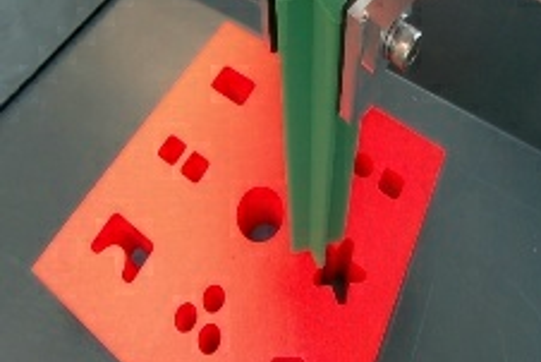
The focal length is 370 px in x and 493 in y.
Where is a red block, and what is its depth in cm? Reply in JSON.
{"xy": [180, 262], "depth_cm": 26.9}
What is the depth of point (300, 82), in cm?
14.5
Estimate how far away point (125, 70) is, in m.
0.416
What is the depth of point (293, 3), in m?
0.123
